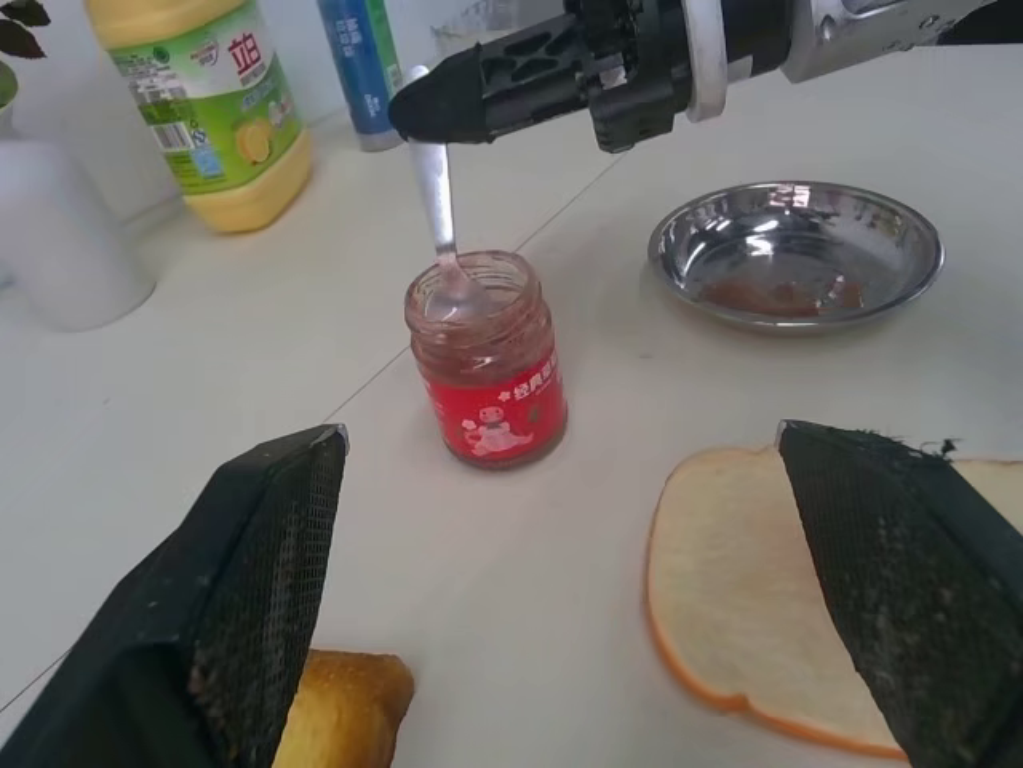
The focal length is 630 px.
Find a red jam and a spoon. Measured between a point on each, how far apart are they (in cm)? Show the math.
Red jam: pixel (499, 413), depth ≈ 24.6 cm
Spoon: pixel (435, 208), depth ≈ 23.9 cm
Difference in the image plane ≈ 8.2 cm
Depth difference = 24.6 − 23.9 = 0.7 cm
Total distance = √(difference in the image plane² + depth difference²) = √(8.2² + 0.7²) = 8.2 cm
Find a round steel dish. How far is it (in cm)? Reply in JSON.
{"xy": [795, 252], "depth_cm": 34.9}
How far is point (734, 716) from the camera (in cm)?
18.5
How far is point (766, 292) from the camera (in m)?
0.329
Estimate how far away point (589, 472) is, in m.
0.264
